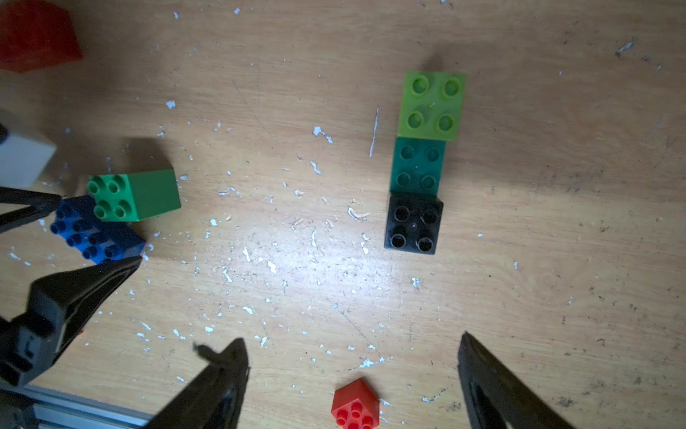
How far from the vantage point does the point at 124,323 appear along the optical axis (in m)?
0.244

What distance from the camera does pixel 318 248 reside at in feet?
0.641

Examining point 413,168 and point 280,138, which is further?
point 280,138

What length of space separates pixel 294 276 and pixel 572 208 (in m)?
0.210

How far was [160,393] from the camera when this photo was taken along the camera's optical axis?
6.6 cm

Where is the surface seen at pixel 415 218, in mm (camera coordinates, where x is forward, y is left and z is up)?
(142, -40, -3)

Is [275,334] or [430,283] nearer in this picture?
[430,283]

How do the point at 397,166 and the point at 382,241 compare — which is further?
the point at 382,241

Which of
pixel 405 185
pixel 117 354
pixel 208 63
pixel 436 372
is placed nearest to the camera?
pixel 405 185

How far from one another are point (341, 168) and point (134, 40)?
0.578ft

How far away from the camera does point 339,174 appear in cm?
17.9

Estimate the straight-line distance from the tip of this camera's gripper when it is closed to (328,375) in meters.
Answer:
0.159

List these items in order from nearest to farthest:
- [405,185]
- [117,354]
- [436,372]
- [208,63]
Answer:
[405,185] < [208,63] < [436,372] < [117,354]

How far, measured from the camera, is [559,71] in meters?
0.147

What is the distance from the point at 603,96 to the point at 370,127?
14.3cm

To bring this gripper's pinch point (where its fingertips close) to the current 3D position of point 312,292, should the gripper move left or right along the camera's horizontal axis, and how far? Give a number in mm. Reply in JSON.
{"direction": "left", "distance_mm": 30}

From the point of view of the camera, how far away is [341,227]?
189 millimetres

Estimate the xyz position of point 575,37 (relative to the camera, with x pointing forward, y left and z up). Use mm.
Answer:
(142, -135, 97)

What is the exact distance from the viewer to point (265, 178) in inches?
7.39

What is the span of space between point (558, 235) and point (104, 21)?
1.179 ft

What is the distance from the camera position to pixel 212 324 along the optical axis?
0.229 metres

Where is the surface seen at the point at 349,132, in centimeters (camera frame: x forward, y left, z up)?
(17.1, -0.2, 5.4)

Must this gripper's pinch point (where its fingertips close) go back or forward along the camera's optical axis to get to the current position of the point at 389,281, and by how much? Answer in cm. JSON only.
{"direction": "forward", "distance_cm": 9.9}

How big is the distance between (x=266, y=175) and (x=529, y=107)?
0.610 feet

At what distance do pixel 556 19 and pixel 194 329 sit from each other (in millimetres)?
358

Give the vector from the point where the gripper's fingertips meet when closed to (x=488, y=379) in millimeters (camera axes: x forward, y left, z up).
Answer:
(-20, -43, 2)

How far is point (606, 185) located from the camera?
158 millimetres
